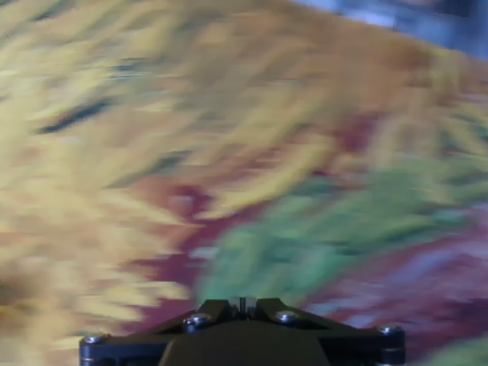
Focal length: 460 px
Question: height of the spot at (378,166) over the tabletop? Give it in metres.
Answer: 0.000 meters

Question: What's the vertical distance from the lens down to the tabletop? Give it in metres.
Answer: 0.323 meters

